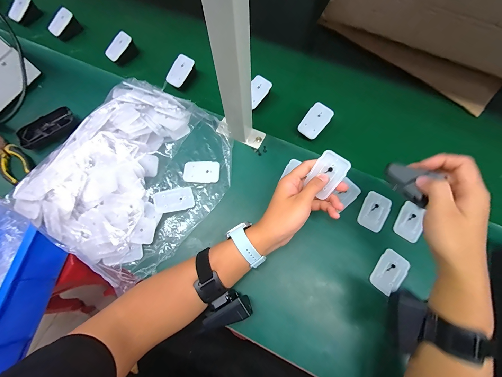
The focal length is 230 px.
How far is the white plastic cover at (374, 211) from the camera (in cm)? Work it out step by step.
Opposite edges: (382, 195), (366, 228)
Physical size ≈ 6.5 cm
Size in the image = √((382 − 366)² + (228 − 195)²) = 37 px
Depth = focal length × physical size / size in the image = 230 × 6.5 / 37 = 40.4 cm
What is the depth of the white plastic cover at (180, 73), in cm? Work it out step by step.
Opposite edges: (188, 57), (171, 85)
Physical size ≈ 7.4 cm
Size in the image = √((188 − 171)² + (85 − 57)²) = 33 px
Depth = focal length × physical size / size in the image = 230 × 7.4 / 33 = 51.6 cm
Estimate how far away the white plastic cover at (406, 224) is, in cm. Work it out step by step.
Opposite edges: (418, 206), (402, 238)
Physical size ≈ 6.2 cm
Size in the image = √((418 − 402)² + (238 − 206)²) = 36 px
Depth = focal length × physical size / size in the image = 230 × 6.2 / 36 = 39.6 cm
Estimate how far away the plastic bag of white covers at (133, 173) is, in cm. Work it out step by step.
Opposite edges: (64, 250), (205, 111)
Physical size ≈ 36.2 cm
Size in the image = √((205 − 64)² + (250 − 111)²) = 198 px
Depth = focal length × physical size / size in the image = 230 × 36.2 / 198 = 42.1 cm
